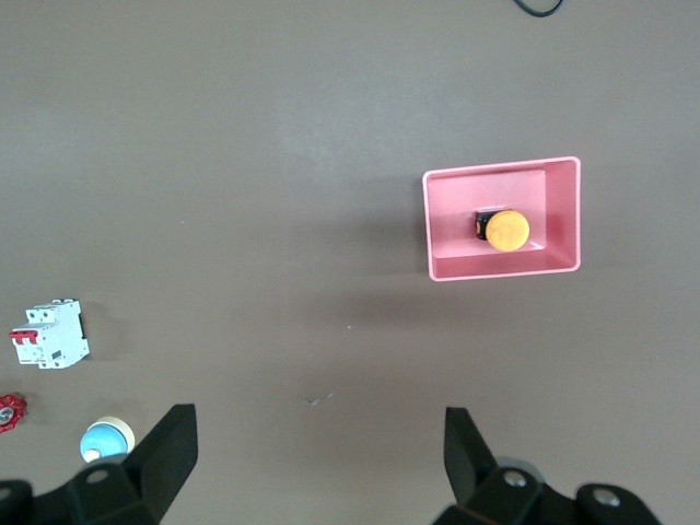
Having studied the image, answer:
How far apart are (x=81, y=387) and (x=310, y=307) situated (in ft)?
1.131

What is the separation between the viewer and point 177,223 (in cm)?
51.2

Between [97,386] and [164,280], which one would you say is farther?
[97,386]

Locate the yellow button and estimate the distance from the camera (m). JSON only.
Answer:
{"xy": [505, 232], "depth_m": 0.393}

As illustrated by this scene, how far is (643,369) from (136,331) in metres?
0.628

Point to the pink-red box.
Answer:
(438, 230)

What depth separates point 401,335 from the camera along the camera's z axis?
0.514 m

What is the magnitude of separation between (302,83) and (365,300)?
0.257m

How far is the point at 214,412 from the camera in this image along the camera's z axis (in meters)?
0.561

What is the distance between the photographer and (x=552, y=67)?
43.9cm

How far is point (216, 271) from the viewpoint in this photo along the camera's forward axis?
0.520 m

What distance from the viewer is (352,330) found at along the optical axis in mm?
519

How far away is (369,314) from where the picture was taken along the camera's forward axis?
0.513 m

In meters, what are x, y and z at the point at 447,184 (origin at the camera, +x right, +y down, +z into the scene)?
(0.106, -0.089, 0.471)

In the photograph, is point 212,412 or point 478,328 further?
point 212,412

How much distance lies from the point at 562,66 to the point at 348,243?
295 mm

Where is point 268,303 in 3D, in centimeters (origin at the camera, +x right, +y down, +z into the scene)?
(-10.4, 4.8, 52.2)

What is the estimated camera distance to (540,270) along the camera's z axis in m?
0.414

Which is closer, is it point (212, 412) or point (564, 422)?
point (564, 422)
